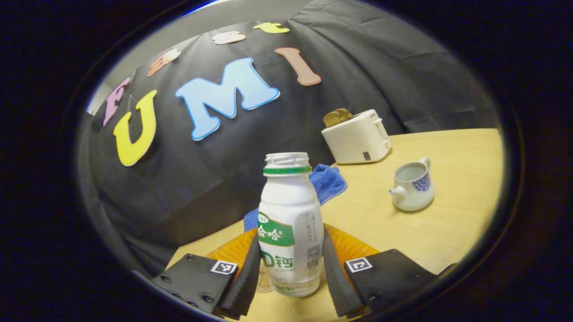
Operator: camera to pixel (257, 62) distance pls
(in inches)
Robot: 19.3 inches
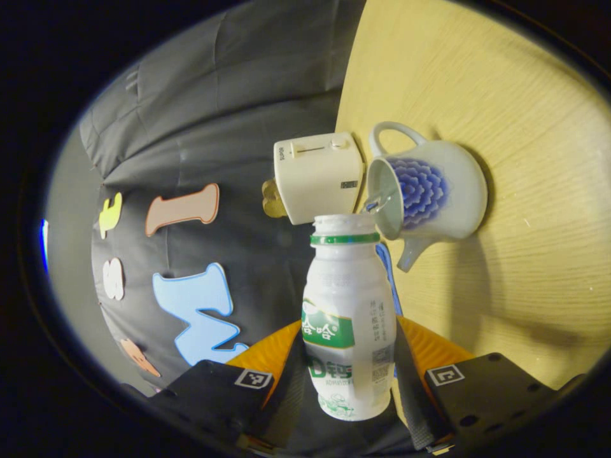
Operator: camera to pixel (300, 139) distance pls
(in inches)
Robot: 16.5 inches
